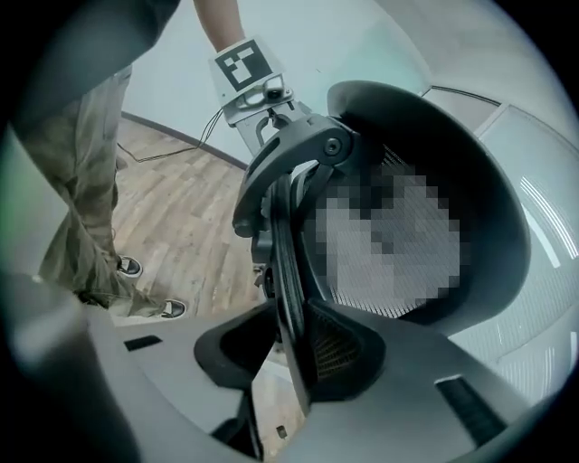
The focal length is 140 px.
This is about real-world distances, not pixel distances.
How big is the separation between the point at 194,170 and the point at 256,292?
1.36 m

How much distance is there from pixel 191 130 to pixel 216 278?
185.5 centimetres

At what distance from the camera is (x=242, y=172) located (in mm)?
1673

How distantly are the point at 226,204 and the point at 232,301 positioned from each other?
0.87 m

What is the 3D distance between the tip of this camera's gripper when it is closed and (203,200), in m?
1.30

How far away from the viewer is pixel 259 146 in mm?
181

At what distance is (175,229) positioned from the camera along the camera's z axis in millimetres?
826

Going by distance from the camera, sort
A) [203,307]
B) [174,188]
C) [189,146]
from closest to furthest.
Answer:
[203,307] → [174,188] → [189,146]

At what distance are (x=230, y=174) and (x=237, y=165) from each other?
0.783 feet

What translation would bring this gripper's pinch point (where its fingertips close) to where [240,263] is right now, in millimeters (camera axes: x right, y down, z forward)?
(-386, 204, 899)

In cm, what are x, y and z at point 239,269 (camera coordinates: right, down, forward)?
(-38.9, 29.8, 97.1)

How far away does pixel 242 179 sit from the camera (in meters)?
1.59

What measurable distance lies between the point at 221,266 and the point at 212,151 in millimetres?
1517

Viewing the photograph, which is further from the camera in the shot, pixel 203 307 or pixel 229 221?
pixel 229 221

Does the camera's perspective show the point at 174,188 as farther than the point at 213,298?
Yes

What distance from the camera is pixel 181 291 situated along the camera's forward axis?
0.66 meters

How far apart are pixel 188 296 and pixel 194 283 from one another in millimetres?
90

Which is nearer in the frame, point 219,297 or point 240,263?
point 219,297

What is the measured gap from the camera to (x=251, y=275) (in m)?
1.01

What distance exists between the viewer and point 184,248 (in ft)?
2.63

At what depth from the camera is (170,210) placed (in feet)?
2.82

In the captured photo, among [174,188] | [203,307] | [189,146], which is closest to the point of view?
[203,307]

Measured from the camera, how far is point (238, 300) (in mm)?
841

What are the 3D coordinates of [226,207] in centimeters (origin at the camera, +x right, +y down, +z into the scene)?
(-61.2, -21.9, 122.0)

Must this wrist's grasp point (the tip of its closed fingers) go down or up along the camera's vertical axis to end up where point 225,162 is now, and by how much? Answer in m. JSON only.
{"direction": "up", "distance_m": 0.950}

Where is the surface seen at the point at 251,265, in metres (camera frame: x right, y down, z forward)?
(-0.314, 0.282, 1.058)
